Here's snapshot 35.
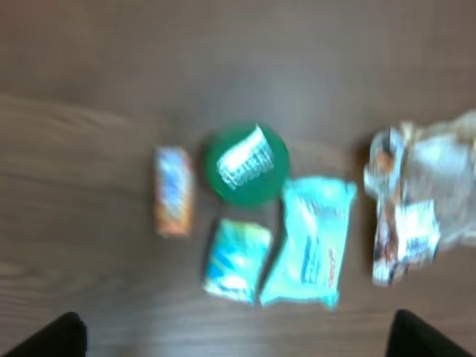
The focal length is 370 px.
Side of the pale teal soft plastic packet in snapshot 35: right.
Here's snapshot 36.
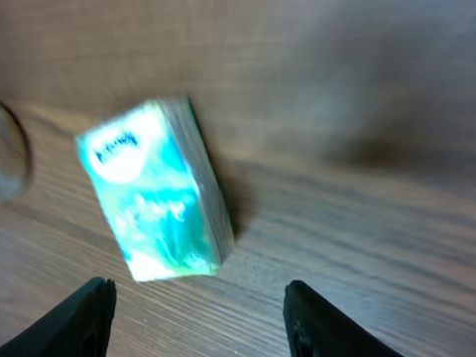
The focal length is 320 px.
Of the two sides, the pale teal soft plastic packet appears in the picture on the left.
